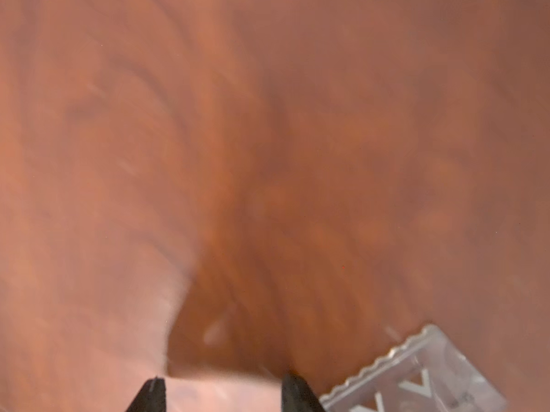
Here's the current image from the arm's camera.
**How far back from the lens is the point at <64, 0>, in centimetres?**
7.2 cm

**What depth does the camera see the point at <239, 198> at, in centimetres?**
8.2 cm

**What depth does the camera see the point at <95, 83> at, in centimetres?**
7.6 cm

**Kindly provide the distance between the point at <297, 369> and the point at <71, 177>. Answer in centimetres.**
8.5 cm

